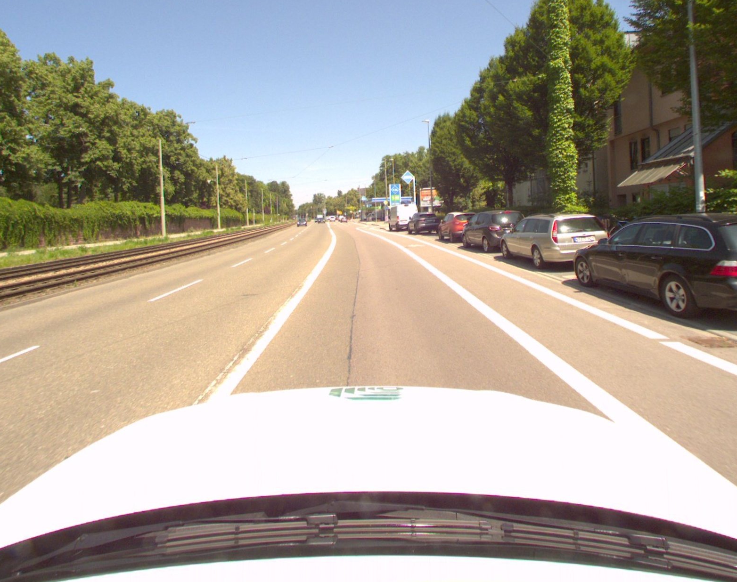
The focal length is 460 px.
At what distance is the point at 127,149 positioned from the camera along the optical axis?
129ft

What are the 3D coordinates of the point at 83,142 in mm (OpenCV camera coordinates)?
(-25564, -13085, 38829)

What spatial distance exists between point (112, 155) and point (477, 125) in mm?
30456

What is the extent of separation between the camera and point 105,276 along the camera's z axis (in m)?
14.3

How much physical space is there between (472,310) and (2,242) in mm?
30076

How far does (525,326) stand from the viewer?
6.54 m

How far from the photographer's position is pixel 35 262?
1913cm

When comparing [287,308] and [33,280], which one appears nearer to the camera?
[287,308]

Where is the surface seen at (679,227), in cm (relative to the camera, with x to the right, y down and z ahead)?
(478, -98, 707)

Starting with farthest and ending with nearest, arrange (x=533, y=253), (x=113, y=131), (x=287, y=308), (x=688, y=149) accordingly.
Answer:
(x=113, y=131)
(x=688, y=149)
(x=533, y=253)
(x=287, y=308)

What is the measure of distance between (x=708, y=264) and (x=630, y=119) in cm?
2041

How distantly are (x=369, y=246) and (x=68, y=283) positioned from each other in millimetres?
12733

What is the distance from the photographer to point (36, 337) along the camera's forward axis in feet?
21.0

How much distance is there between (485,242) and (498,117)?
715 cm

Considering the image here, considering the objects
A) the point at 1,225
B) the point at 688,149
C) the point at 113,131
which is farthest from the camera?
the point at 113,131

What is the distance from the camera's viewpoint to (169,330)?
20.7 feet

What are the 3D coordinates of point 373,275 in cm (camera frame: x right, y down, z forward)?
(11, -42, 1154)

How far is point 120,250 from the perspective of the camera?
2651 cm

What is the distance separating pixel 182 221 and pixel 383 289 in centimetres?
5098

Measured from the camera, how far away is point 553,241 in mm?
11574

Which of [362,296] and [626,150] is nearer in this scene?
[362,296]

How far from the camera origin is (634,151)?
76.8ft

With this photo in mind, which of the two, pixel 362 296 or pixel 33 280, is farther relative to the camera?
pixel 33 280
